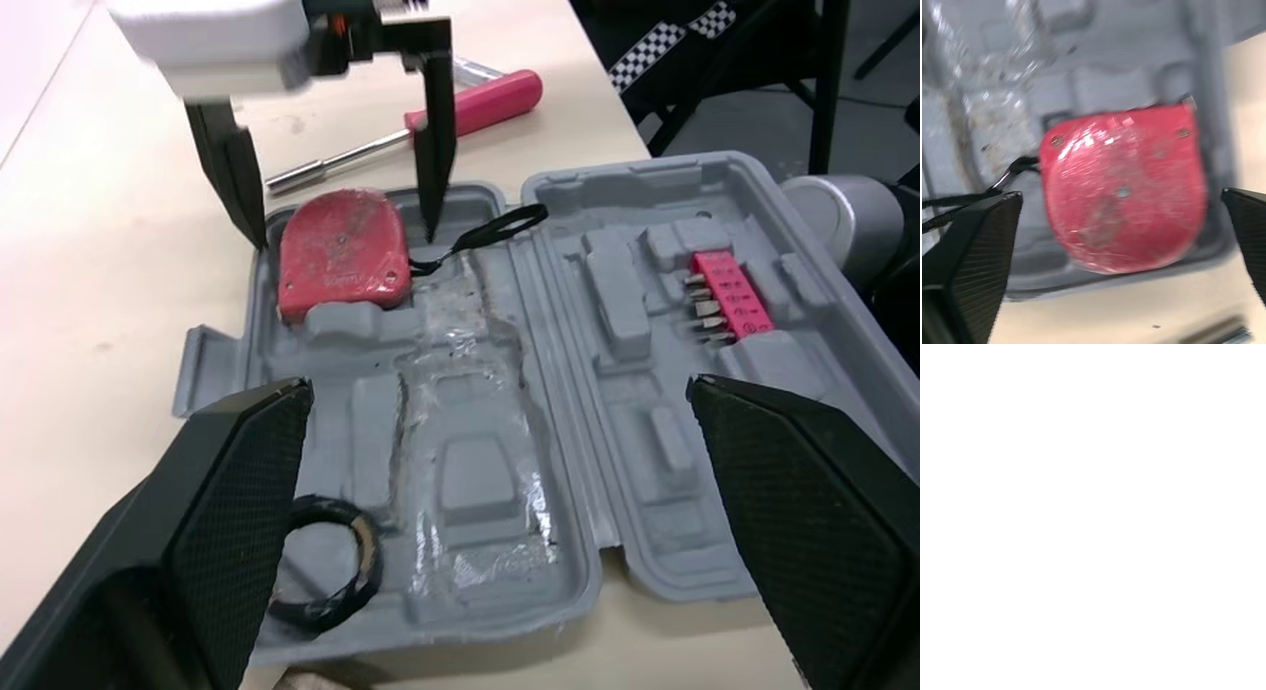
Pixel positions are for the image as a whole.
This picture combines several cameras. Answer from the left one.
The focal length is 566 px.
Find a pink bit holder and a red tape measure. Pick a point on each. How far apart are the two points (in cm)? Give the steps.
Pink bit holder: pixel (732, 295), depth ≈ 23.2 cm
Red tape measure: pixel (343, 257), depth ≈ 26.0 cm
Offset across the image ≈ 16.8 cm
Depth offset = 26.0 − 23.2 = 2.8 cm
Distance = √(offset across the image² + depth offset²) = √(16.8² + 2.8²) = 17.0 cm
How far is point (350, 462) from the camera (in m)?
0.211
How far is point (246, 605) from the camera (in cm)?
7.1
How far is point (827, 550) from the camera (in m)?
0.066
